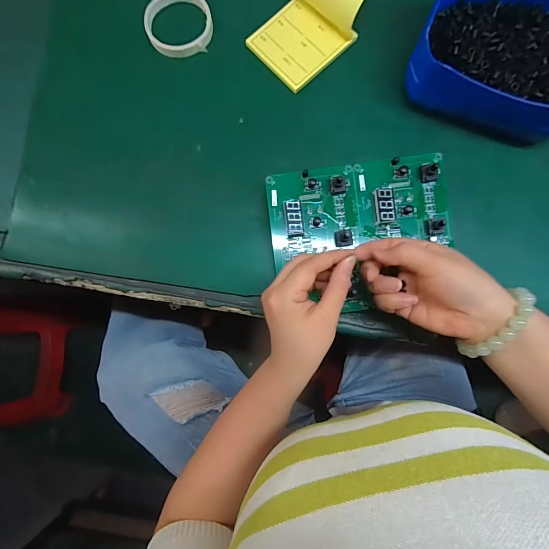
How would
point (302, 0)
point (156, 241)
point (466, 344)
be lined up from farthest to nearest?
point (302, 0) > point (156, 241) > point (466, 344)

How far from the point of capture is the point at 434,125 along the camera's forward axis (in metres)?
0.434

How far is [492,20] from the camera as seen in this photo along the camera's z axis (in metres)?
0.418

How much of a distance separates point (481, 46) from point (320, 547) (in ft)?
1.709

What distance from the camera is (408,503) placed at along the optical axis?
7.85 inches

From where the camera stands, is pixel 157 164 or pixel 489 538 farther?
pixel 157 164

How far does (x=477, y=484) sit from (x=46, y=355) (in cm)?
113.7

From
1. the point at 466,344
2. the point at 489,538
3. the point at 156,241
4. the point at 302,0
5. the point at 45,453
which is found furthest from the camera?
the point at 45,453

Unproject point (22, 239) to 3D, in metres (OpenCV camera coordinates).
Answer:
(-0.321, -0.044, 0.419)

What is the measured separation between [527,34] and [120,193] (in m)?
0.522

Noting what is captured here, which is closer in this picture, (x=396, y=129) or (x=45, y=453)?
(x=396, y=129)

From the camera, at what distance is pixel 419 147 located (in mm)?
430

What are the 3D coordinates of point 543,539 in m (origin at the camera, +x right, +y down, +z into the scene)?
(0.136, 0.134, 0.166)

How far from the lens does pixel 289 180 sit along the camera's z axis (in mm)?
399

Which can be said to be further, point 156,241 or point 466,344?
point 156,241

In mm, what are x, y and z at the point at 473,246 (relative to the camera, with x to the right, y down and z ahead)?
(235, -31, 408)

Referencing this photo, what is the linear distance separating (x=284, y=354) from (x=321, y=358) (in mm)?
36

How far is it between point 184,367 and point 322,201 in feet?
0.959

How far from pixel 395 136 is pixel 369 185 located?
0.090m

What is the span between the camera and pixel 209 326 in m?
0.835

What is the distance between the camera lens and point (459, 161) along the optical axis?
423 mm

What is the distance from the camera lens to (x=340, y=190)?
0.390 metres

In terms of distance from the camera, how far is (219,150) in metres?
0.440
